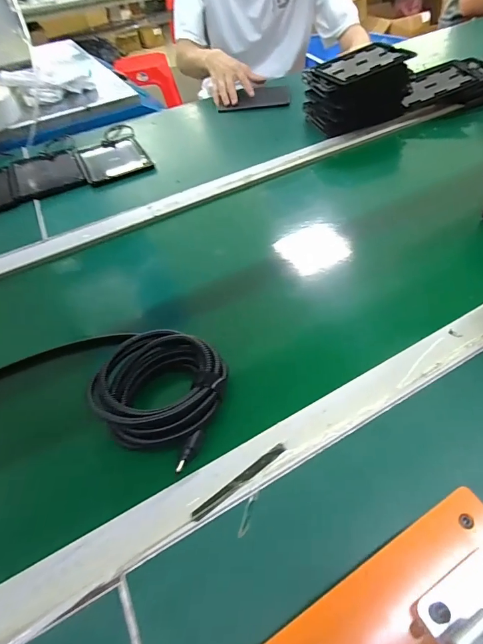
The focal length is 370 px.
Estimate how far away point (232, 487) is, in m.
0.308
